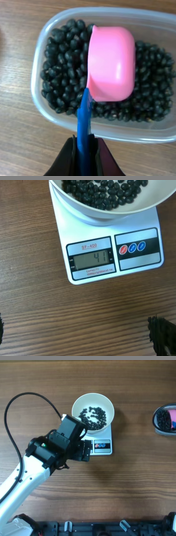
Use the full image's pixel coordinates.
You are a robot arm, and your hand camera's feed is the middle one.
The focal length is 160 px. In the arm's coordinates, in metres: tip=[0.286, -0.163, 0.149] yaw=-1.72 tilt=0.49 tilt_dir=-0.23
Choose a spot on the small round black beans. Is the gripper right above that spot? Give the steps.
Small round black beans: at (104, 190)
Spot straight below the gripper: (75, 292)
Offset right in the picture ≈ 0.036 m
Offset up in the picture ≈ 0.139 m
Picture right, in the arm's axes = (cos(yaw), sin(yaw)) = (cos(-1.72), sin(-1.72)) = (-0.149, -0.989)
Picture up, in the arm's axes = (-sin(yaw), cos(yaw)) = (0.989, -0.149)
Move = offset right × picture right + offset up × picture up = 0.036 × (-0.149, -0.989) + 0.139 × (0.989, -0.149) = (0.132, -0.056) m
Goal = tip + move = (0.286, -0.163) + (0.132, -0.056) = (0.418, -0.219) m
Length of the move = √(0.132² + (-0.056)²) = 0.143 m
Lined up (within 0.02 m)? 0.143 ≥ 0.02, so no
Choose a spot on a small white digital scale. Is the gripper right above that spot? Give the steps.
Small white digital scale: at (138, 263)
Spot straight below the gripper: (75, 292)
Offset right in the picture ≈ 0.095 m
Offset up in the picture ≈ 0.046 m
Picture right, in the arm's axes = (cos(yaw), sin(yaw)) = (cos(-1.72), sin(-1.72)) = (-0.149, -0.989)
Picture up, in the arm's axes = (-sin(yaw), cos(yaw)) = (0.989, -0.149)
Move = offset right × picture right + offset up × picture up = 0.095 × (-0.149, -0.989) + 0.046 × (0.989, -0.149) = (0.031, -0.101) m
Goal = tip + move = (0.286, -0.163) + (0.031, -0.101) = (0.317, -0.264) m
Length of the move = √(0.031² + (-0.101)²) = 0.106 m
Lined up (within 0.02 m)? 0.106 ≥ 0.02, so no
